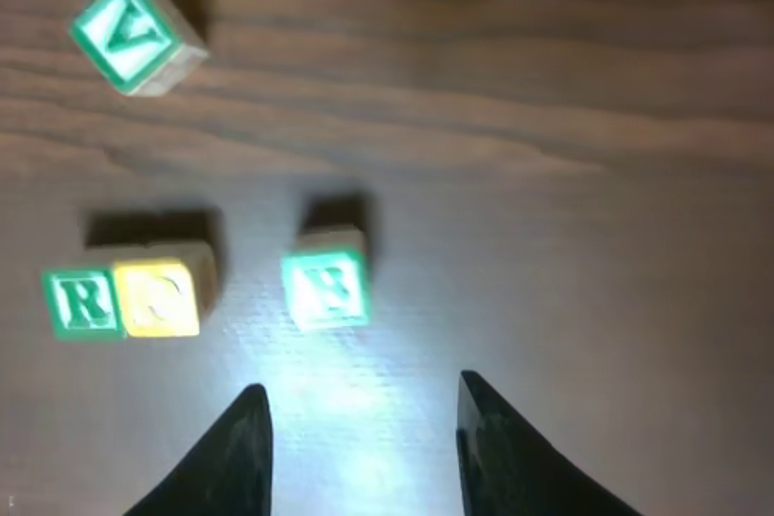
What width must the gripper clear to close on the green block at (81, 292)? Looks like 2.9 cm.
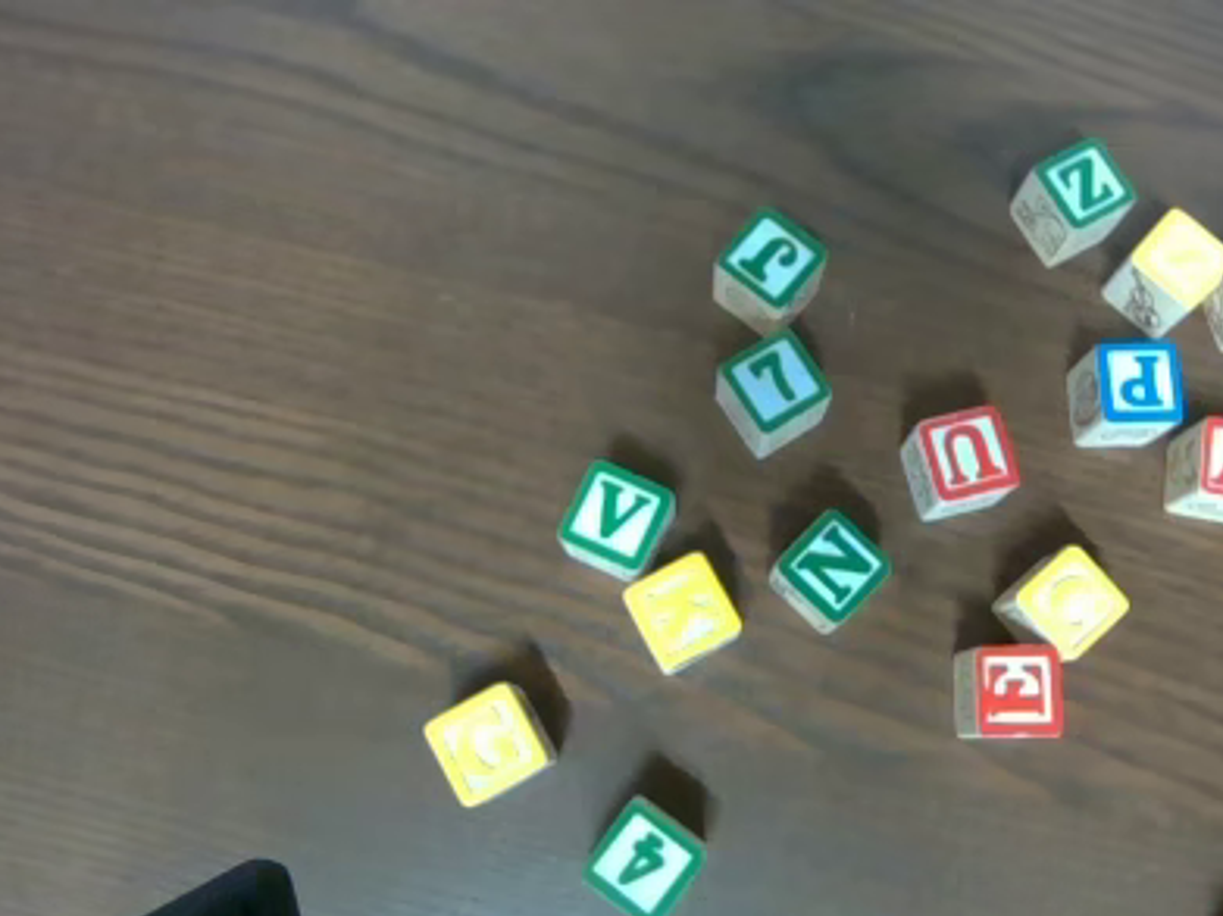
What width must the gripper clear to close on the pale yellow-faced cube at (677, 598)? Looks like 3.1 cm.
